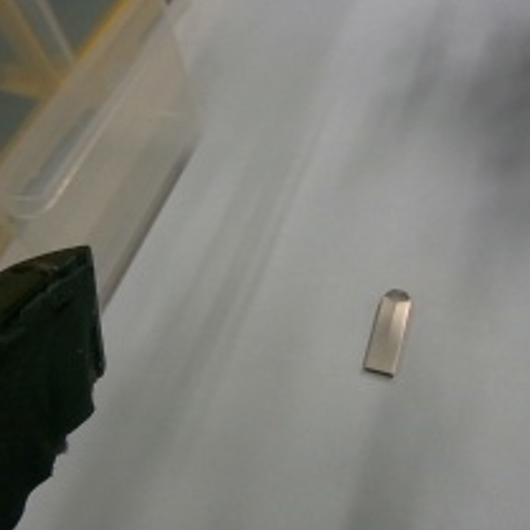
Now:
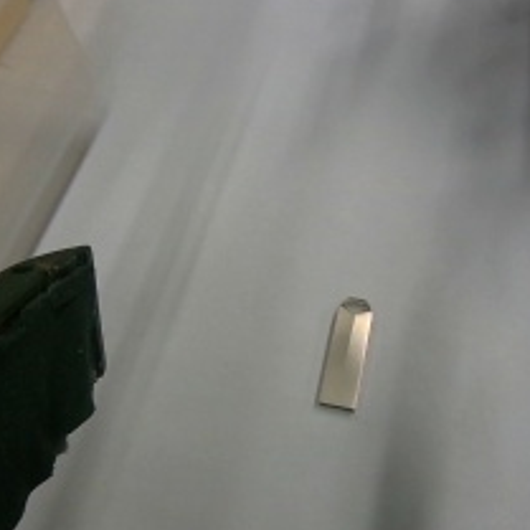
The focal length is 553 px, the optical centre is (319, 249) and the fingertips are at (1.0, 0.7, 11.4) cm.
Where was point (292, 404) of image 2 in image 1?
[343, 369]
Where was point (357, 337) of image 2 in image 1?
[397, 320]
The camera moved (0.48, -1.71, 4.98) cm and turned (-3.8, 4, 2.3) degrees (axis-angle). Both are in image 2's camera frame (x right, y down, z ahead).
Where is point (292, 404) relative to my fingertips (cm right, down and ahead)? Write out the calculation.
In image 1: (343, 369)
Lens distortion: small
Without the rotation = (343, 369) rotated by (3.8, -4, -2.3) degrees = (308, 331)
Shift in y = 331 - 404 = -73 px
Pixels from centre = 331 - 249 = 82 px
Depth = (focal length · move down - pixels from centre · move ahead) / shift = (553 · (-1.71) - 82 · 4.98) / (-73) = (-945.63 - 408.36) / (-73) = -1353.99 / (-73) = 18.5 cm
Right of the camera = (x - centre x) · depth / focal length = (292 - 319) · 18.5 / 553 = -0.9 cm
Down from the camera = (y - centre y) · depth / focal length = (404 - 249) · 18.5 / 553 = 5.2 cm
Offset = (right, down, depth) - fingertips = (-0.9, 5.2, 18.5) - (1.0, 0.7, 11.4) = (-1.9, 4.5, 7.1) cm
Between the fingers? no
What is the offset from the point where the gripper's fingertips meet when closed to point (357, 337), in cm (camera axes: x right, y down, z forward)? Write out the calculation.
In image 1: (397, 320)
Lens distortion: small
Without the rotation = (397, 320) rotated by (3.8, -4, -2.3) degrees = (360, 280)
Shift in y = 280 - 337 = -57 px
Pixels from centre = 280 - 249 = 31 px
Depth = (focal length · move down - pixels from centre · move ahead) / shift = (553 · (-1.71) - 31 · 4.98) / (-57) = (-945.63 - 154.38) / (-57) = -1100.01 / (-57) = 19.3 cm
Right of the camera = (x - centre x) · depth / focal length = (357 - 319) · 19.3 / 553 = 1.3 cm
Down from the camera = (y - centre y) · depth / focal length = (337 - 249) · 19.3 / 553 = 3.1 cm
Offset = (right, down, depth) - fingertips = (1.3, 3.1, 19.3) - (1.0, 0.7, 11.4) = (0.3, 2.4, 7.9) cm
Between the fingers? no
